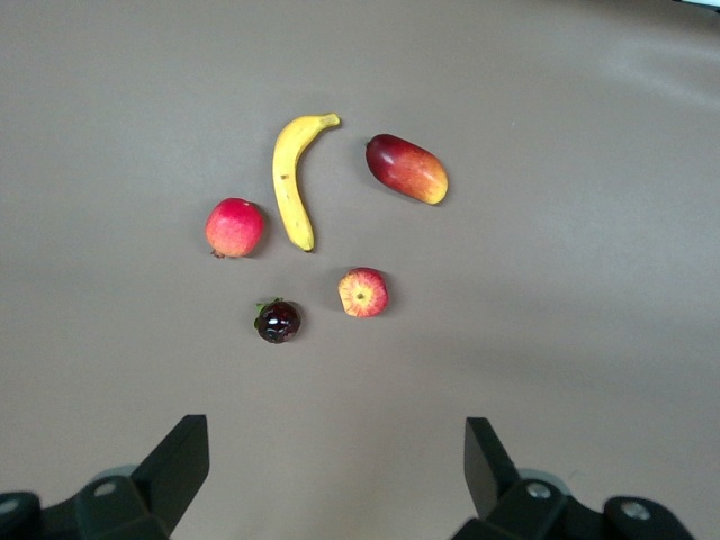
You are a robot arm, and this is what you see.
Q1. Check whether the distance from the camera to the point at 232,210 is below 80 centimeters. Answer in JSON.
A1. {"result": true}

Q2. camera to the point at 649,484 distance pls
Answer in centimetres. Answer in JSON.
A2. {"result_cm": 65.5}

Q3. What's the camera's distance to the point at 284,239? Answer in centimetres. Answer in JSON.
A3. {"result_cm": 63.5}

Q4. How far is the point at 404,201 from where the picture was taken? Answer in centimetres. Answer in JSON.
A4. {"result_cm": 62.1}

